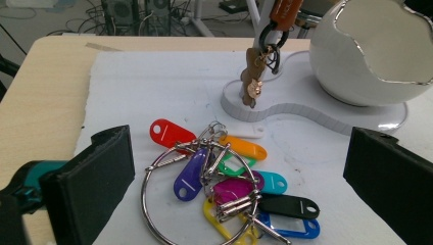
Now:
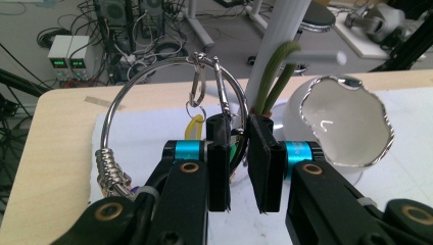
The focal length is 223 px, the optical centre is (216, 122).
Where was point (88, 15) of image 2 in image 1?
[95, 19]
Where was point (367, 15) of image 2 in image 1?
hidden
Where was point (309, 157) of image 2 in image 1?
on the gripper
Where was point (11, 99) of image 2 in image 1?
hidden
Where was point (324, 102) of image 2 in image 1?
[355, 35]
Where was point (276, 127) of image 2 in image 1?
[299, 69]
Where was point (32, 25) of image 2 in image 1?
[40, 27]
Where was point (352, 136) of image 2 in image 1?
[392, 70]
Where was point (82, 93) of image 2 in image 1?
[82, 40]
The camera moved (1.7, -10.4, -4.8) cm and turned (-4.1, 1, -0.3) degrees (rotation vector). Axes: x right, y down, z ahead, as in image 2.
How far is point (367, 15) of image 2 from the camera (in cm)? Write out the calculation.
In image 1: hidden, so can't triangulate
Estimated depth ≈ 194.2 cm
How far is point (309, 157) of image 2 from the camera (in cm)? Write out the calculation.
In image 1: it moves with the camera, so can't triangulate
Estimated depth ≈ 7.9 cm
